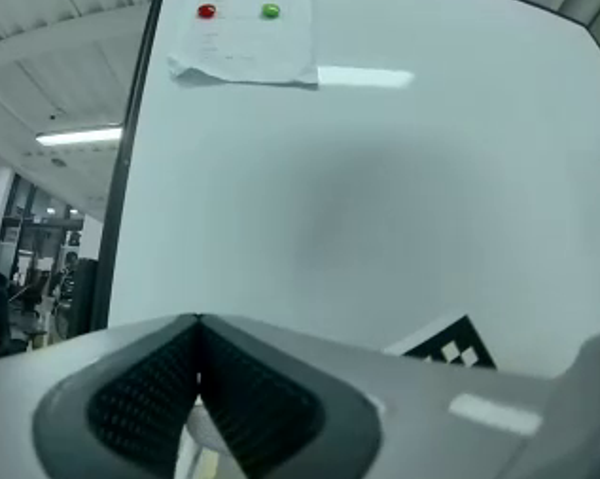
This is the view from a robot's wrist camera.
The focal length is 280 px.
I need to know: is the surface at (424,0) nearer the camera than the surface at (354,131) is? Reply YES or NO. NO
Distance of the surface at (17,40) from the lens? 86.9 centimeters
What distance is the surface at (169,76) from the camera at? 29.6 centimeters
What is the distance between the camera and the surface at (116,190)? 25.9 centimeters
